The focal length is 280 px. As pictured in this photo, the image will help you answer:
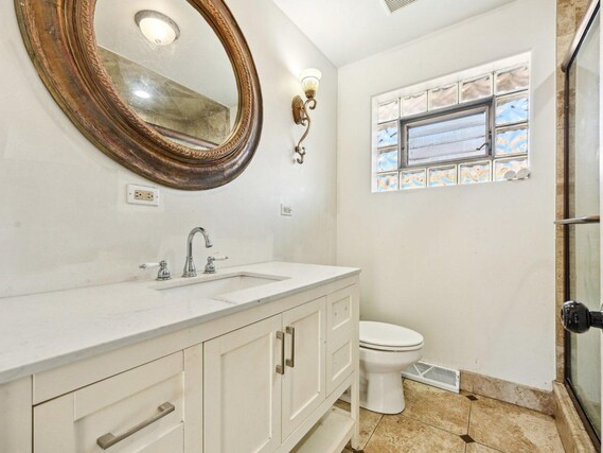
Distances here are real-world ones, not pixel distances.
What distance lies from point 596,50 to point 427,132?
0.96 meters

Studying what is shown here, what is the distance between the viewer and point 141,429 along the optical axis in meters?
0.53

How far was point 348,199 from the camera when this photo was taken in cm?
234

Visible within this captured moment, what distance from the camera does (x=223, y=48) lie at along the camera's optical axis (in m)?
1.40

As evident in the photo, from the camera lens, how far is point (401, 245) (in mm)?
2087

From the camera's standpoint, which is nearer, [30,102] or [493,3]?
[30,102]

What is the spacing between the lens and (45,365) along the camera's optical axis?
0.41m

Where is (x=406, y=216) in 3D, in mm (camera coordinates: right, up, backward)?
(776, 71, -2068)

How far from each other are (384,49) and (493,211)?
57.2 inches

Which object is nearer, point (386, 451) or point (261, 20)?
point (386, 451)

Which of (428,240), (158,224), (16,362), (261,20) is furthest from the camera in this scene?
(428,240)

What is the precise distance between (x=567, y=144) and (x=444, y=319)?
1.24m

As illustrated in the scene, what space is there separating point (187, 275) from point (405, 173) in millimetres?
1722

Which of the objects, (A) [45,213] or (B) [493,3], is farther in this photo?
(B) [493,3]

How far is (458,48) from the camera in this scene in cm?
192

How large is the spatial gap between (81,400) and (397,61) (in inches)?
100.0

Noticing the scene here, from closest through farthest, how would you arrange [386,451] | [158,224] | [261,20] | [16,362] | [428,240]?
[16,362] → [158,224] → [386,451] → [261,20] → [428,240]

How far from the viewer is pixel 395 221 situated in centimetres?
211

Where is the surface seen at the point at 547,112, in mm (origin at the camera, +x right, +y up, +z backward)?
(1437, 663, -1642)

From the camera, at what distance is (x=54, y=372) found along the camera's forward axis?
42 centimetres

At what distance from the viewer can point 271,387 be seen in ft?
2.78

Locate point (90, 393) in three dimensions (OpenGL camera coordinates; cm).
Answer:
(-35, -28, -46)

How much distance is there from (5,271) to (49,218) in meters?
0.18
